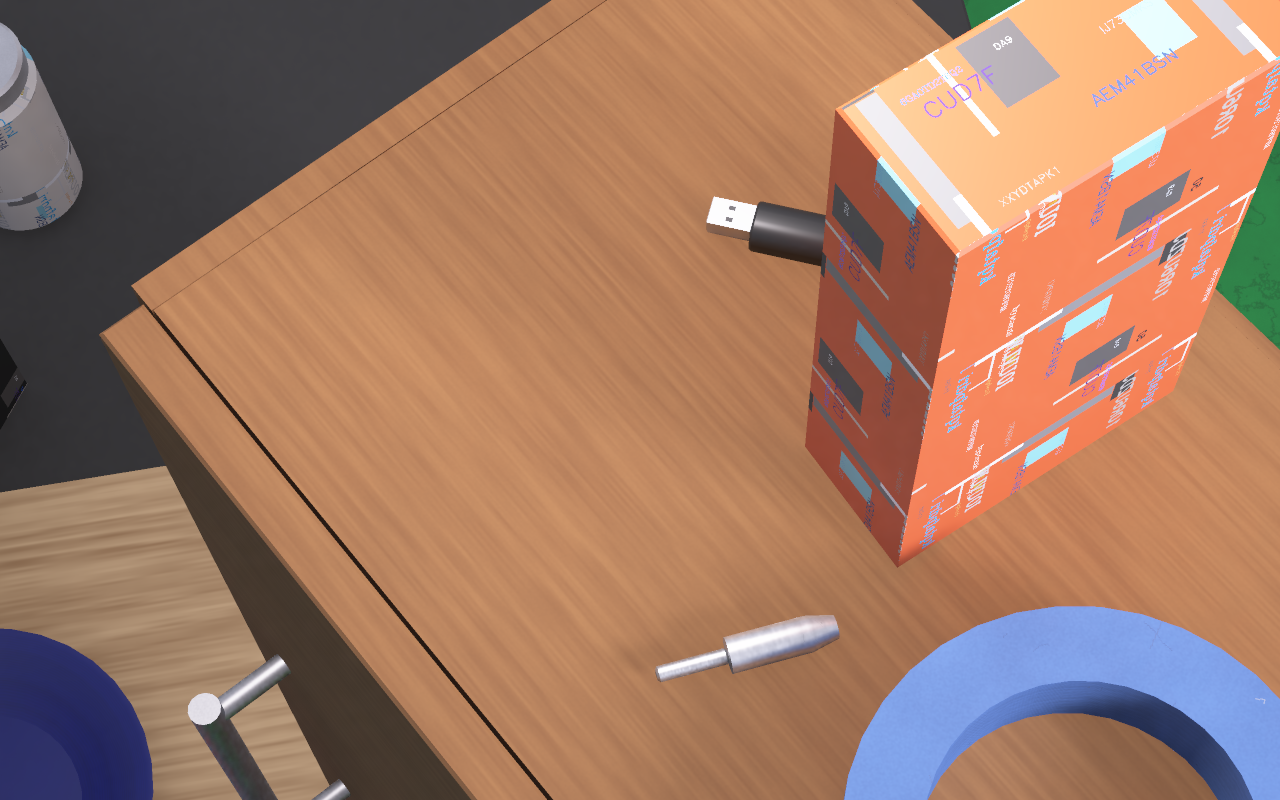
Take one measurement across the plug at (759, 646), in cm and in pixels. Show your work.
Physical span ~ 4.5 cm
Edges: (656, 674), (837, 626)
Span in the image = sqrt((837 - 656)**2 + (674 - 626)**2) = 187 px
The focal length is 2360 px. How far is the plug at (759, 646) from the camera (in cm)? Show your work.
Distance = focal length * physical span / span in the image = 2360 * 4.5 / 187 = 56.8 cm
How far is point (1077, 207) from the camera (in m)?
0.456
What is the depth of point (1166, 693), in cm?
54.3
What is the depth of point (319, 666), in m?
0.683
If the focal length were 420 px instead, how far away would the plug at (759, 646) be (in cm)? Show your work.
Distance = focal length * physical span / span in the image = 420 * 4.5 / 187 = 10.1 cm
